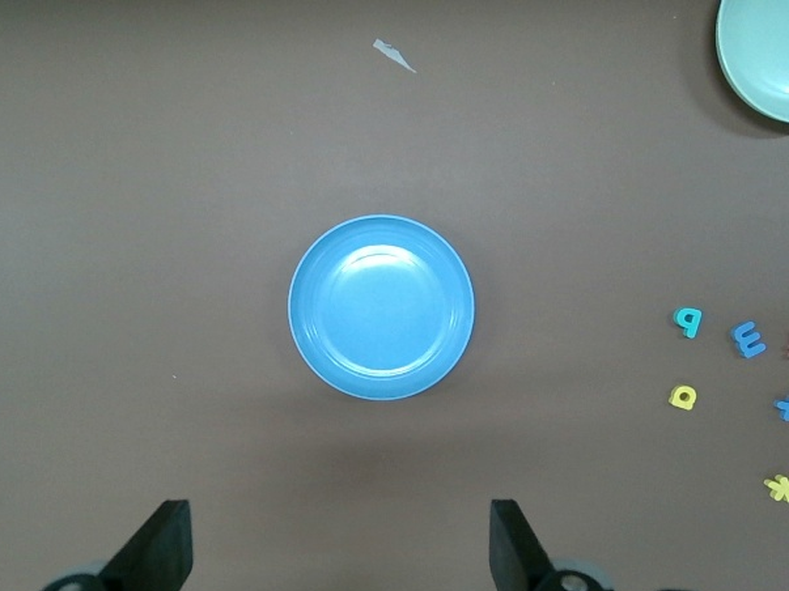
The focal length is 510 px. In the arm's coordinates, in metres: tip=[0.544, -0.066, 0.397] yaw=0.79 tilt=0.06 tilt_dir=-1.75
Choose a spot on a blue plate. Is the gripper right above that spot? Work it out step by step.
Blue plate: pixel (382, 307)
Going straight down, the gripper lands at: (382, 332)
Error right in the picture ≈ 0.001 m
Error up in the picture ≈ 0.026 m
Picture right, in the arm's axes = (cos(yaw), sin(yaw)) = (cos(0.79), sin(0.79)) = (0.704, 0.710)
Picture up, in the arm's axes = (-sin(yaw), cos(yaw)) = (-0.710, 0.704)
Move = error right * picture right + error up * picture up = 0.001 * (0.704, 0.710) + 0.026 * (-0.710, 0.704) = (-0.018, 0.019) m
Target = tip + move = (0.544, -0.066) + (-0.018, 0.019) = (0.526, -0.047) m
Length of the move = sqrt((-0.018)^2 + 0.019^2) = 0.026 m
Lined up (within 0.02 m)? 0.026 >= 0.02, so no
